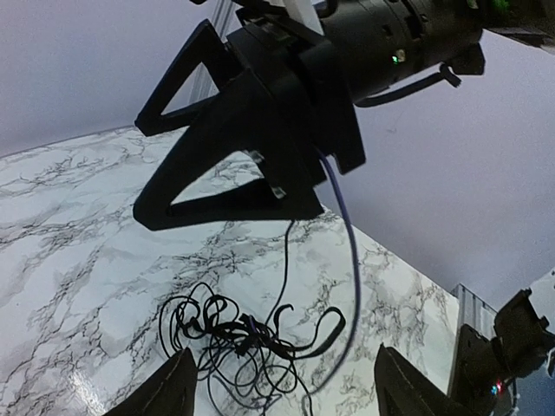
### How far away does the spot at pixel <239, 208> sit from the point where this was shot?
Maybe 12.4 centimeters.

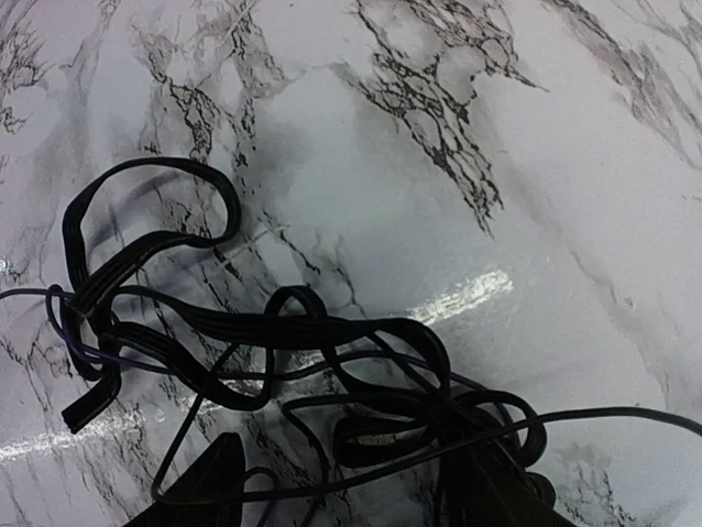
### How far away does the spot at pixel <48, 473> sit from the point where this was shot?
Maybe 10.1 centimeters.

